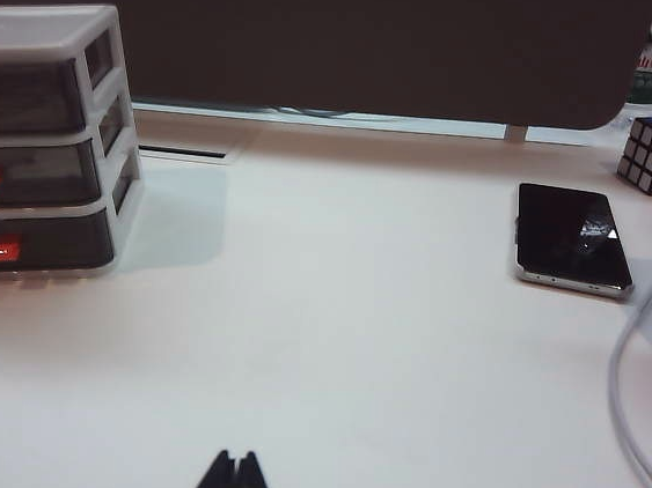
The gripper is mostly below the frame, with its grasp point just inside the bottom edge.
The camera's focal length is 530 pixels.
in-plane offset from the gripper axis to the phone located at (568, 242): 21.7 cm right and 11.3 cm down
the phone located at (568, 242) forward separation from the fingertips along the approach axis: 29.9 cm
